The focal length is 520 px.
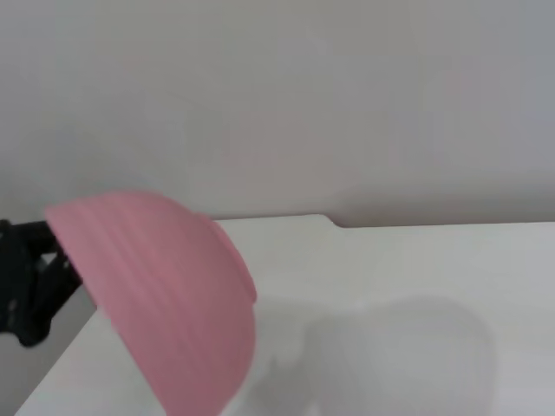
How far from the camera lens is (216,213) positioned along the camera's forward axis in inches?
28.68

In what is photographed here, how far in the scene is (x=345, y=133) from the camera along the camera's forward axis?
1.715 ft

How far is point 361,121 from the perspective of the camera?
1.652 feet
